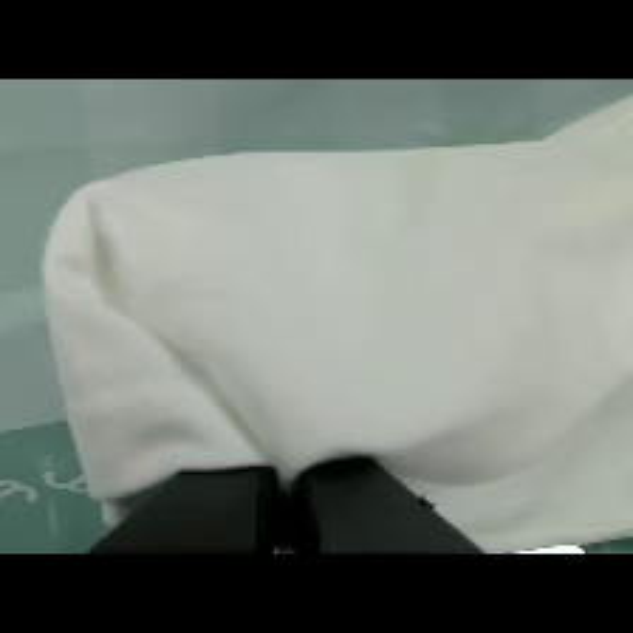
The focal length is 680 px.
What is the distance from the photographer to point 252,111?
21.4 centimetres

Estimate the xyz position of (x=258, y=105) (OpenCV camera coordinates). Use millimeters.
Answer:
(-12, -70, 215)

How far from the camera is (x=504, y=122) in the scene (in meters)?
0.248

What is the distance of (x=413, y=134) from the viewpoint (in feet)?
0.772

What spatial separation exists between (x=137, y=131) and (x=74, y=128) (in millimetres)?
18

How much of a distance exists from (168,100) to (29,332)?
8.0 centimetres

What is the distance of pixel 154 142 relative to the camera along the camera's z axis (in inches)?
8.06

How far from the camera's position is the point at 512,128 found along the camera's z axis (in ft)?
0.818

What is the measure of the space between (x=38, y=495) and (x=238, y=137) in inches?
4.98

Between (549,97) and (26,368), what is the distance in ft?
0.678

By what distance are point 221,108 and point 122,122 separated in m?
0.031

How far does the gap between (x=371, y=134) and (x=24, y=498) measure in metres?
0.161

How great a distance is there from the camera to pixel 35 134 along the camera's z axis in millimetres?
193

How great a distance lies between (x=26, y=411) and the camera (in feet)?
0.657

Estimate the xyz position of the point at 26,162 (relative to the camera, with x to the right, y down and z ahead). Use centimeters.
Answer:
(-7.6, -4.7, 19.3)

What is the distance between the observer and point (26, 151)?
0.192m

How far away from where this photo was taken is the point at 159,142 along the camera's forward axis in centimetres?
20.5

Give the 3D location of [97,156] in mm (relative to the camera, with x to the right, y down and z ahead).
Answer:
(-58, -50, 199)
